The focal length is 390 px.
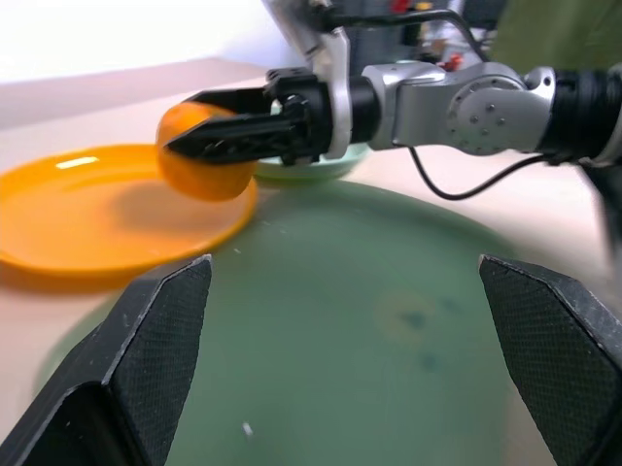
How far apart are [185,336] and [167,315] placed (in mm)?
10

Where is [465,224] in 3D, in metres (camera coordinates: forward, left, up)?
(0.334, -0.134, 0.008)

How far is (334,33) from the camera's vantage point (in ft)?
0.798

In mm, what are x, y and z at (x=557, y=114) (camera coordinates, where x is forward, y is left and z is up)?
(252, -164, 80)

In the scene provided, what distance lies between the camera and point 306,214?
0.322 m

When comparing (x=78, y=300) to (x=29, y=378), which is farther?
(x=78, y=300)

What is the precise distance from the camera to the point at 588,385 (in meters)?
0.062

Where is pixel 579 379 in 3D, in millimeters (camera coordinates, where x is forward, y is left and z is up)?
(64, -45, -25)

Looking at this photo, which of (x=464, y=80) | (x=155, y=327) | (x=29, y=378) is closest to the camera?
(x=155, y=327)

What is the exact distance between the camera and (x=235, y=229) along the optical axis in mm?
272

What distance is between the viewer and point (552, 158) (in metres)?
0.283

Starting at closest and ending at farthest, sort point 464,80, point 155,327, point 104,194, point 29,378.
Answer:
1. point 155,327
2. point 29,378
3. point 464,80
4. point 104,194

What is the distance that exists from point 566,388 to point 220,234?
0.226m

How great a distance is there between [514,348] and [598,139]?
242mm

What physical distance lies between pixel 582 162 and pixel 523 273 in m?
0.254

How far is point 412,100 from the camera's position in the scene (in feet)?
0.875

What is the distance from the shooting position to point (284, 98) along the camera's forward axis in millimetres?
252

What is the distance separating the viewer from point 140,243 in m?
0.264

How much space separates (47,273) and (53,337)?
45mm

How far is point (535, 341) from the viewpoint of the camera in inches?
3.04

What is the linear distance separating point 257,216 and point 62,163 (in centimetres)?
17.5

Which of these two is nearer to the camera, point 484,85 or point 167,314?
point 167,314
